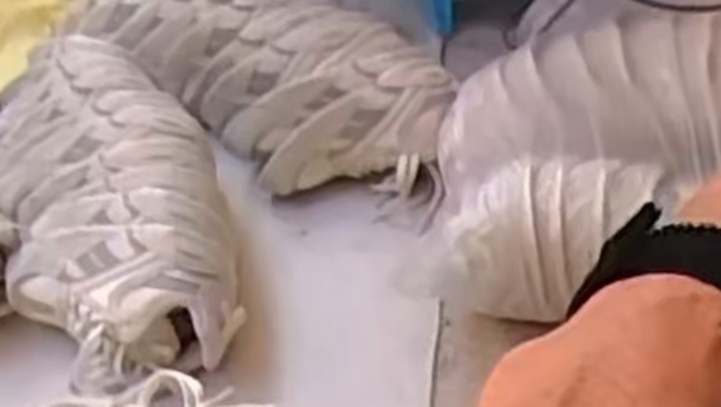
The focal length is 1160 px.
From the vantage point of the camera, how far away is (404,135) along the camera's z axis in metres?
1.164

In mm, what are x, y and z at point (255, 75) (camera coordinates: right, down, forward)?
(-115, -139, 1253)

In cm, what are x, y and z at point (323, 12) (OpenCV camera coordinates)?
(-3.9, -20.5, 123.6)

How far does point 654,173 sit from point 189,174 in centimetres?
41.1

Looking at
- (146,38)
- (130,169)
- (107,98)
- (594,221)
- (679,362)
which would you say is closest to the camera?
(679,362)

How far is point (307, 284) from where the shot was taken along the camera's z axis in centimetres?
110.3

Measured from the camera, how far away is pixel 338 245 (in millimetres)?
1158

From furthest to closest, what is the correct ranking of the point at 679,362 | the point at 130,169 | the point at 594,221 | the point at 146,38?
the point at 146,38 > the point at 130,169 > the point at 594,221 > the point at 679,362

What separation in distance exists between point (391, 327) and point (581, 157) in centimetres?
23.0

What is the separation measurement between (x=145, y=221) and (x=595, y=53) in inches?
17.79

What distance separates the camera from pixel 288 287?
1090mm

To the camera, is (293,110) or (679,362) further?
(293,110)

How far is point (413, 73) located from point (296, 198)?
17.8cm

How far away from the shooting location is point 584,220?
0.955 metres

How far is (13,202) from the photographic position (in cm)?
118.9

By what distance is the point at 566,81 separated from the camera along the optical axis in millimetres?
1079

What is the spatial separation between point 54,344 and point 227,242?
0.730 ft

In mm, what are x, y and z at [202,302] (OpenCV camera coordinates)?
(-130, 81, 951)

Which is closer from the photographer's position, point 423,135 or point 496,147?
point 496,147

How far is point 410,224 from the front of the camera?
3.916ft

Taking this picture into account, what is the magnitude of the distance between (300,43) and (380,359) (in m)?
0.373

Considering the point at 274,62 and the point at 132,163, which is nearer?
the point at 132,163

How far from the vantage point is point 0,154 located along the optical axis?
1240 mm
